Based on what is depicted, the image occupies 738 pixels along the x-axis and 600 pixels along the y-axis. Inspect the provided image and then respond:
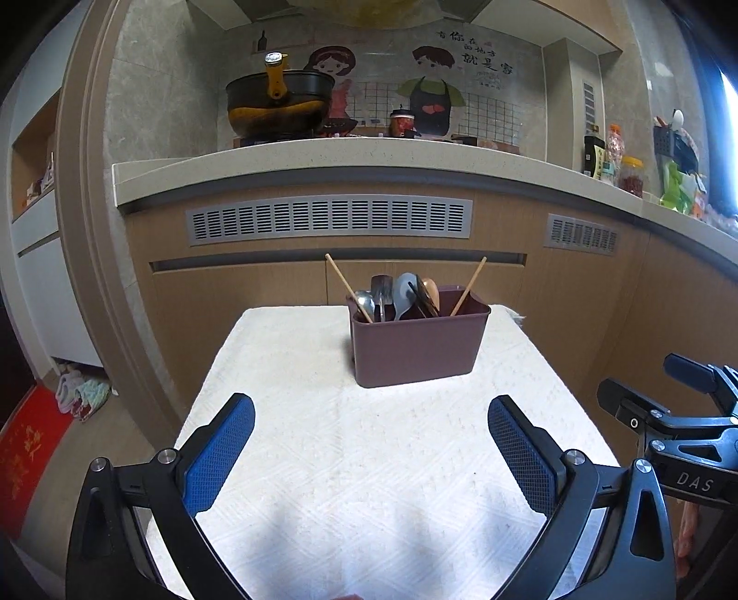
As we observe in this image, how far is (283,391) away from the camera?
0.37 metres

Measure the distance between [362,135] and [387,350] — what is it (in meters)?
0.90

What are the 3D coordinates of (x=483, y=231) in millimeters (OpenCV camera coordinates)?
(233, -167, 534)

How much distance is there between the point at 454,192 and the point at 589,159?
29.40 inches

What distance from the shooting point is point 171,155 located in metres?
0.60

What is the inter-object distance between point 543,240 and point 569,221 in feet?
0.31

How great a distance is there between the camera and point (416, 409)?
345mm

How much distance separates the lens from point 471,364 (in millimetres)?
395

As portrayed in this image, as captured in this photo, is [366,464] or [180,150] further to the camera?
[180,150]

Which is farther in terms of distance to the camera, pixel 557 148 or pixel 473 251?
pixel 557 148

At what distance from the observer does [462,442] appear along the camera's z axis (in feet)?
0.97

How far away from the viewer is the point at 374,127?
89.5 cm

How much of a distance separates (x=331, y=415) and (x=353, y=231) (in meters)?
0.34

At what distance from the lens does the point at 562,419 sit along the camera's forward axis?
1.000ft

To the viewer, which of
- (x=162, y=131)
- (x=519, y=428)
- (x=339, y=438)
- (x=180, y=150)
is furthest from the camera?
(x=180, y=150)

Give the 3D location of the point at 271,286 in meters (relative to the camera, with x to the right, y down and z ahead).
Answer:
(-0.208, -0.055, 0.574)

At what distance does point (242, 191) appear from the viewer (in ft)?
1.56

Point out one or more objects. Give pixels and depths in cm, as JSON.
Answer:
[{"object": "utensil holder", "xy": [418, 349], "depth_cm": 36.0}]
